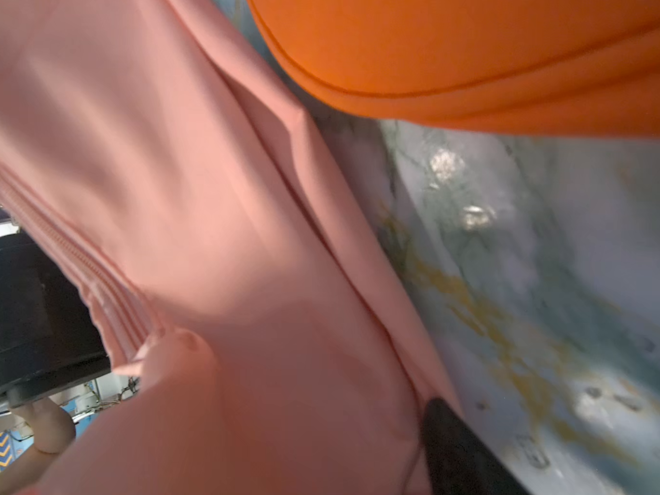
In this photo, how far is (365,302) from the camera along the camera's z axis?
0.10m

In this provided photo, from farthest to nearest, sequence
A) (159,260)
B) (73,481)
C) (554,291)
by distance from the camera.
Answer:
(159,260) > (554,291) > (73,481)

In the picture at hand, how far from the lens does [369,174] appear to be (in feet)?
0.35

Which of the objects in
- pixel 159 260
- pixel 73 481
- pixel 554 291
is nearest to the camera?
pixel 73 481

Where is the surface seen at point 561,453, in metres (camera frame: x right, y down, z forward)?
(0.060, 0.050, 0.093)

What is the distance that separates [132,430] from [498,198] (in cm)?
10.7

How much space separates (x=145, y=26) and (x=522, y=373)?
14.1 cm

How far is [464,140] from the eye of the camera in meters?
0.09

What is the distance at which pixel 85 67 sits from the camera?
8.9cm

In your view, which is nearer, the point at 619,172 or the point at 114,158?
the point at 619,172

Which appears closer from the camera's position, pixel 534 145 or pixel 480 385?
pixel 534 145

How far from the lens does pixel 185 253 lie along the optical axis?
109 millimetres

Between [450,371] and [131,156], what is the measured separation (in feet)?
0.40

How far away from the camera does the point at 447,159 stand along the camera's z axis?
9.2 centimetres

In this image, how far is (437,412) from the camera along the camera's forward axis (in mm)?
93

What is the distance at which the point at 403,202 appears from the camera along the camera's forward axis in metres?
0.10

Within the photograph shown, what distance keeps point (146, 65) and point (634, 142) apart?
121 mm

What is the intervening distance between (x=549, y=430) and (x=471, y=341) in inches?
1.04

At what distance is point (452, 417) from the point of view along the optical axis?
90mm

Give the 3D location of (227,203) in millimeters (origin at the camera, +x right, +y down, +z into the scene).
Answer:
(-33, -14, 102)

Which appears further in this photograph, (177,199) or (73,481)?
(177,199)

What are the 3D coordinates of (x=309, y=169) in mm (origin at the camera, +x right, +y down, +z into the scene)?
(-6, -22, 95)

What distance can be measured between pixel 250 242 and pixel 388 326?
0.164 feet
